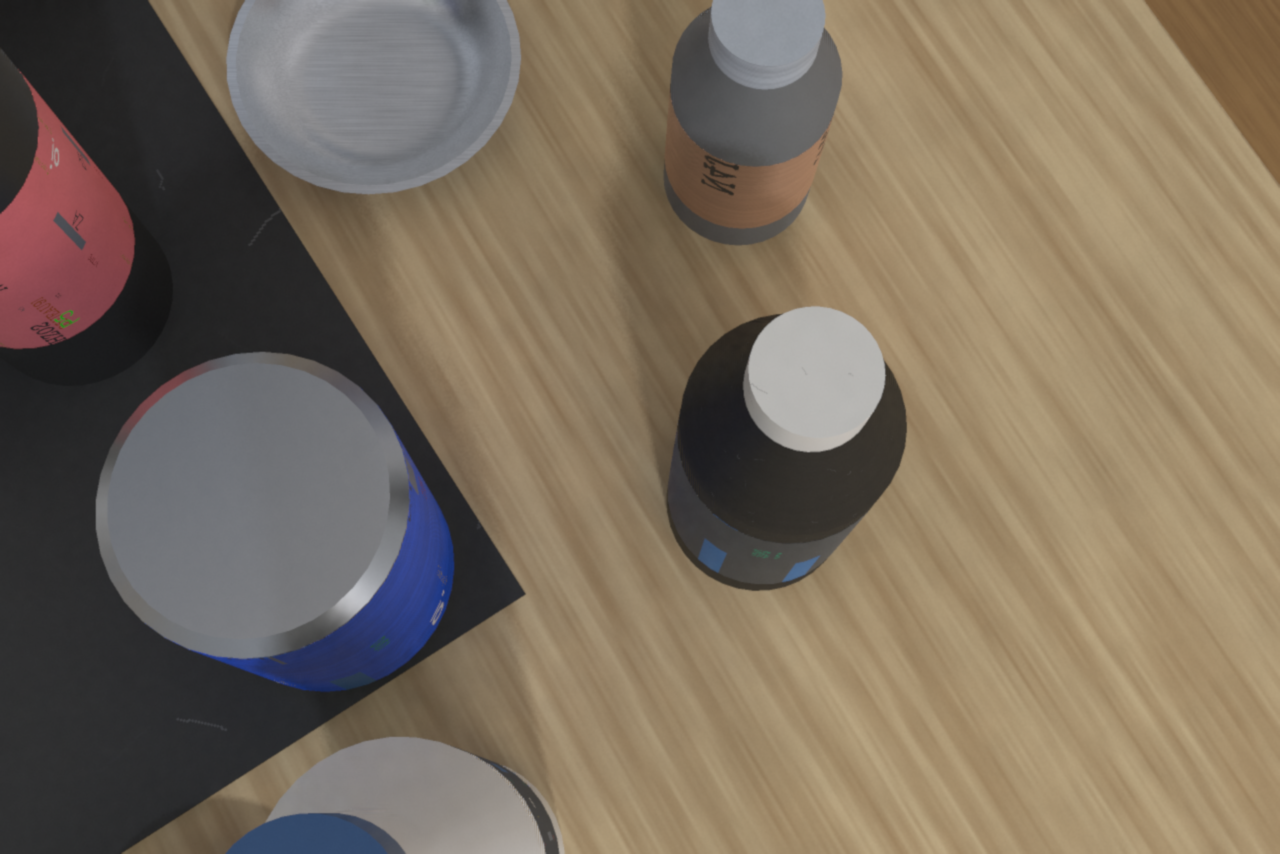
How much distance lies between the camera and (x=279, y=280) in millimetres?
479

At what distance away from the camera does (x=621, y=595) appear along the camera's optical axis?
45.7cm

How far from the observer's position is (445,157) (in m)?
0.478

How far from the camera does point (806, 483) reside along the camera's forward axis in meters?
0.348

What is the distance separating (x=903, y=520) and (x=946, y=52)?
0.162m

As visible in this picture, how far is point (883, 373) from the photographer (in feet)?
1.070

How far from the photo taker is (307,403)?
35.5 cm

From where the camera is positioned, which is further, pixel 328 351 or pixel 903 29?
pixel 903 29

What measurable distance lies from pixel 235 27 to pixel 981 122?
9.72 inches

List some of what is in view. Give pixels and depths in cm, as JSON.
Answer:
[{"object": "bottle", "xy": [749, 116], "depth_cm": 40.7}, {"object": "bowl", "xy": [372, 86], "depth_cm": 49.3}]

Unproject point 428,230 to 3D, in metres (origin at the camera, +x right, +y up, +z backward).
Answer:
(-0.069, 0.064, -0.485)

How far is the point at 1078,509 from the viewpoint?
0.466 metres

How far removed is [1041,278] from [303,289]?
23.9 cm

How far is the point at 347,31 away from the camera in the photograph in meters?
0.498

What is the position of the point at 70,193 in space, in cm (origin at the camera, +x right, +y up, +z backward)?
(-14.8, 6.1, -38.8)

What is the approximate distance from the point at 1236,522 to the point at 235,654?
1.004 ft

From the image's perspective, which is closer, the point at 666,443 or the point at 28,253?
the point at 28,253

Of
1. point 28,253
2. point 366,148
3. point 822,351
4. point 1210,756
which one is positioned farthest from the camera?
point 366,148
